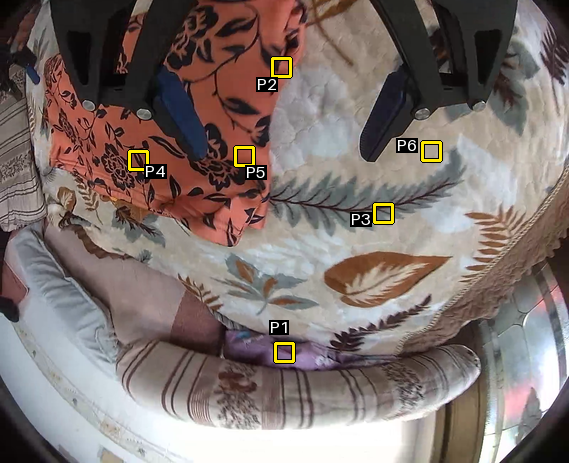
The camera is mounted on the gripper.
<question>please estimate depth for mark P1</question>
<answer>31.6 cm.</answer>
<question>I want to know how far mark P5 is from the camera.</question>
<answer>I'd estimate 18.1 cm.</answer>
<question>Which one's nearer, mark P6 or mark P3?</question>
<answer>Mark P6 is nearer the lens.</answer>
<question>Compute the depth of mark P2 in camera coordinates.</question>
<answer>13.2 cm.</answer>
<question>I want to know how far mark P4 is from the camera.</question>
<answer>Approximately 22.0 cm.</answer>
